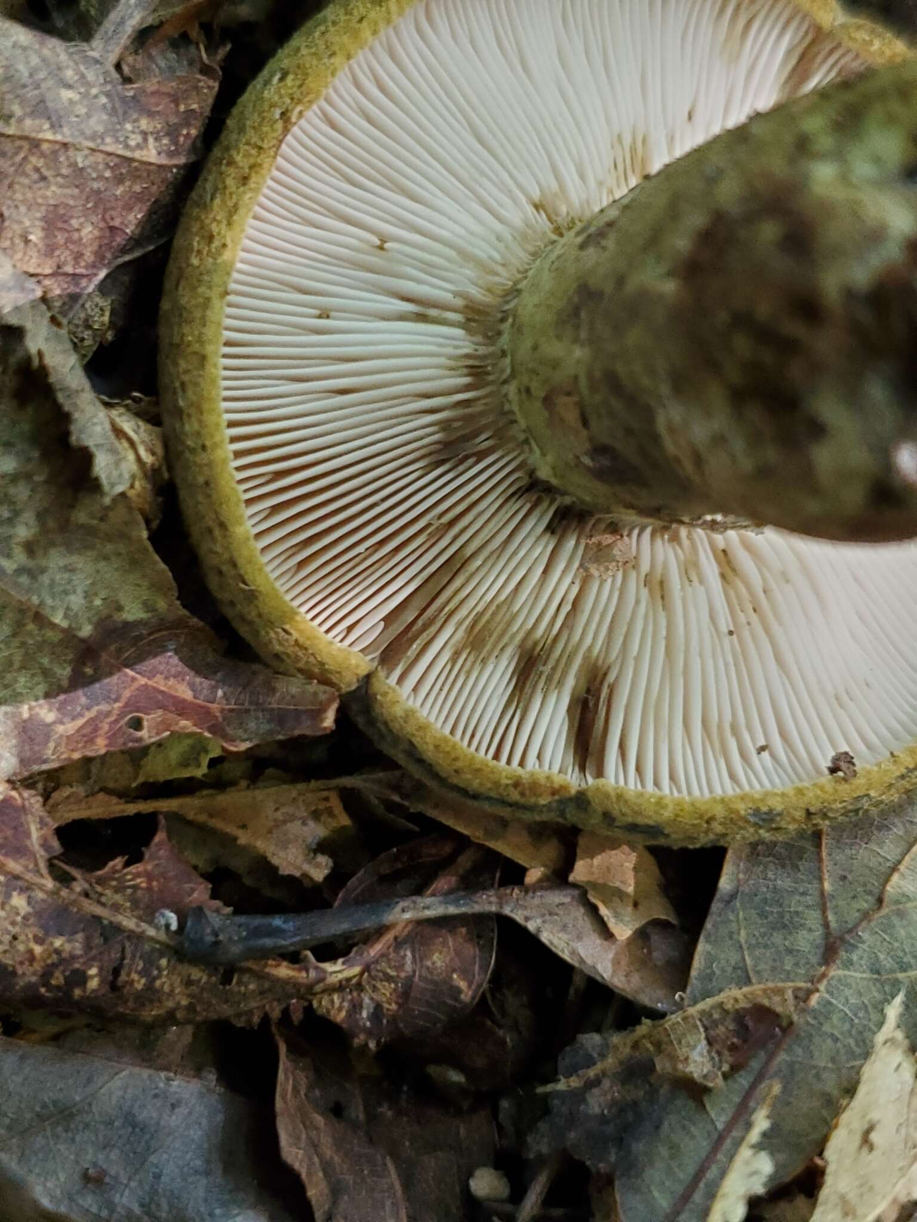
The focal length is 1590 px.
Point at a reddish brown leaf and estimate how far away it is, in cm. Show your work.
Position in the image: (243, 819)
Endpoints: (53, 795), (351, 833)
Size in pixels = √((351 − 53)² + (833 − 795)²) = 300 px
Real size ≈ 3.7 cm
Depth = focal length × real size / size in pixels = 1590 × 3.7 / 300 = 19.6 cm
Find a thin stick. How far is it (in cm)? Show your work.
Position in the image: (325, 923)
Endpoints: (179, 945), (575, 889)
Size in pixels = √((575 − 179)² + (945 − 889)²) = 400 px
Real size ≈ 4.7 cm
Depth = focal length × real size / size in pixels = 1590 × 4.7 / 400 = 18.7 cm
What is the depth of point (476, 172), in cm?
18.0
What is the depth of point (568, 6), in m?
0.177
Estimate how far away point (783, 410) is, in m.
0.138
